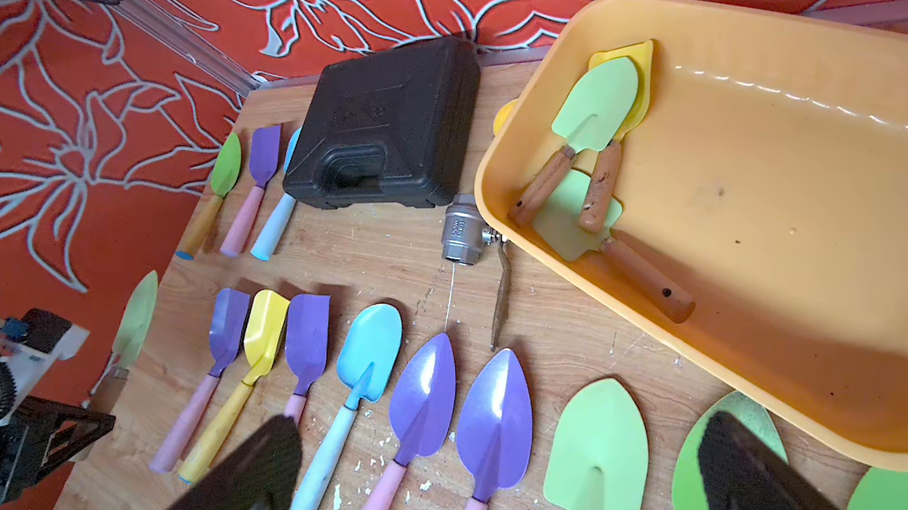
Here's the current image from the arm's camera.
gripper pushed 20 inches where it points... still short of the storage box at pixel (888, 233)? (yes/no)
No.
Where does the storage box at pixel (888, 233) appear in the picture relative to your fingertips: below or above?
Above.
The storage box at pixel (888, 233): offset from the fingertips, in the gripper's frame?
Right: 10.9 inches / down: 2.7 inches / forward: 7.8 inches.
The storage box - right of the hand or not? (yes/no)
Yes.
